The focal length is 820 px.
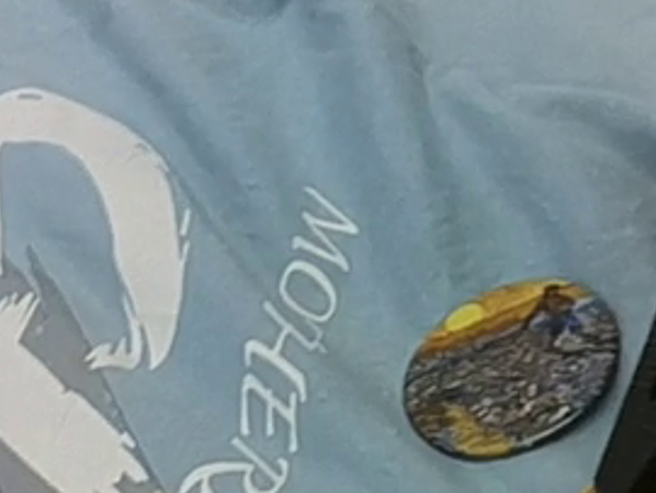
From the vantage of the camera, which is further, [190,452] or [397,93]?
[397,93]

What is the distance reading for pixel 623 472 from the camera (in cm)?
9.8

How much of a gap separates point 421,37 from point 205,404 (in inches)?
4.76

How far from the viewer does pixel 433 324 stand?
17.4cm

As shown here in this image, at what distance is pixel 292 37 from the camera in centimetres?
23.6

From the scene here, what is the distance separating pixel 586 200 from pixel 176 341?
10.0 centimetres

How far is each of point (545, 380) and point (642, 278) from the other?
0.036m

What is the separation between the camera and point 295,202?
7.90 inches

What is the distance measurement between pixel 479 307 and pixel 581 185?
0.138 ft

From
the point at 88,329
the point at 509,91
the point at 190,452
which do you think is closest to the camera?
the point at 190,452

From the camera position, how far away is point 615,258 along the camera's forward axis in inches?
6.81

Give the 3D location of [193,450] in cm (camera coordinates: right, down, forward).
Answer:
(-2.9, 4.2, 16.9)

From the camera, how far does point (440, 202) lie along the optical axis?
0.193 metres

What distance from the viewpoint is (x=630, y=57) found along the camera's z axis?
0.706 ft

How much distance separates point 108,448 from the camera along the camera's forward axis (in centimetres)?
17.2

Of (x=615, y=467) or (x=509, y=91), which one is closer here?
(x=615, y=467)

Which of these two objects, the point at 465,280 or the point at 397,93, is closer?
the point at 465,280

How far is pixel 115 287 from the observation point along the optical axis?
0.194 meters

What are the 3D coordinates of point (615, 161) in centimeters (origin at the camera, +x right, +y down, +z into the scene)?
(6.9, -2.1, 18.9)

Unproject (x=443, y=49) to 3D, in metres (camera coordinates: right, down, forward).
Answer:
(0.031, -0.056, 0.226)

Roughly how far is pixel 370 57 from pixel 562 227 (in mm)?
75

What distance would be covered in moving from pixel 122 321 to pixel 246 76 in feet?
0.265

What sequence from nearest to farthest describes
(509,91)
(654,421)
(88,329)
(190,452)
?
(654,421) < (190,452) < (88,329) < (509,91)
